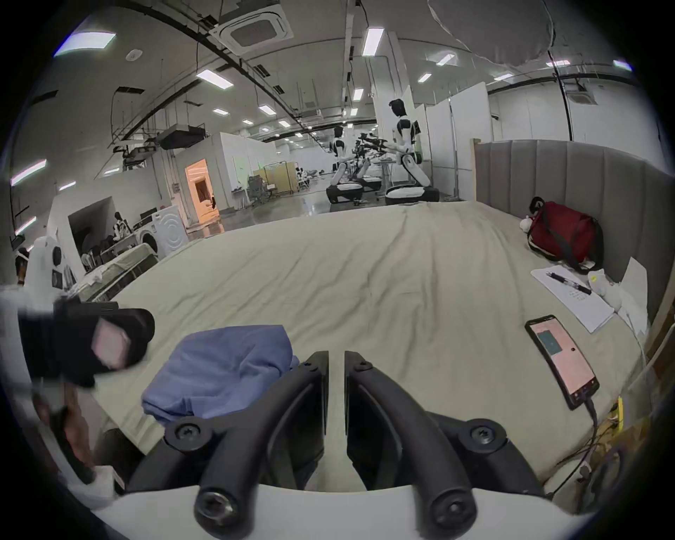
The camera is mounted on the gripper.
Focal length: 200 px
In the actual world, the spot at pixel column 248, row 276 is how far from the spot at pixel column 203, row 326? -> That's roughly 202 millimetres.
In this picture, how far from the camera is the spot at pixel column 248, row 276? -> Depth: 512 millimetres.
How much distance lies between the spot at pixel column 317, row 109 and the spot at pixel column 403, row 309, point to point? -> Roughly 9144 millimetres in a straight line.
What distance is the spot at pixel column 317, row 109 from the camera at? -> About 6486 millimetres from the camera.
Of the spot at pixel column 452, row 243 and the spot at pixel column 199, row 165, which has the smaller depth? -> Should be the spot at pixel column 452, row 243.
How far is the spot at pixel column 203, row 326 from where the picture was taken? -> Its depth is about 338 millimetres.
